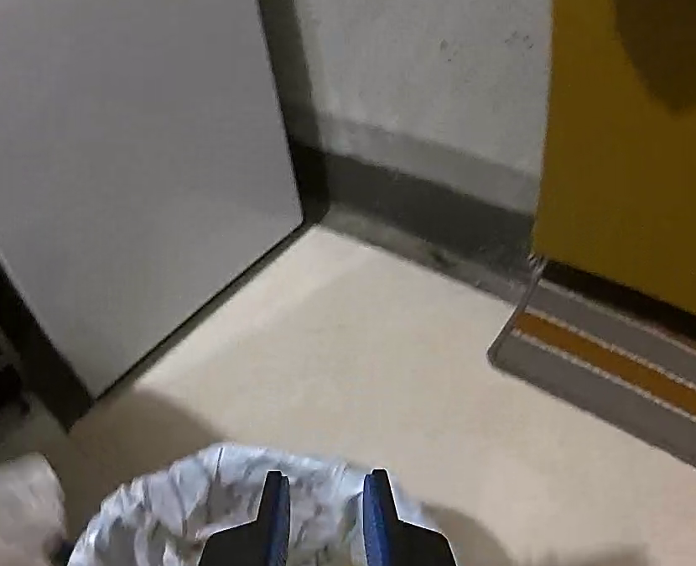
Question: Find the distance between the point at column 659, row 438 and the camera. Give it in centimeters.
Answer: Estimated at 56.1 centimeters.

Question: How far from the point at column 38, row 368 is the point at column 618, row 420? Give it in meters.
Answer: Best guess: 0.868 meters.

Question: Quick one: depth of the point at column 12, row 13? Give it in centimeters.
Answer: Close to 43.1 centimeters.

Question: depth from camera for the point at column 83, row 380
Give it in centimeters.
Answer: Roughly 69.0 centimeters.

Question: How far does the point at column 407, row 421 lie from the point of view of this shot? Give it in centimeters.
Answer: Close to 65.4 centimeters.

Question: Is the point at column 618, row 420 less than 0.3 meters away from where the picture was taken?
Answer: Nope

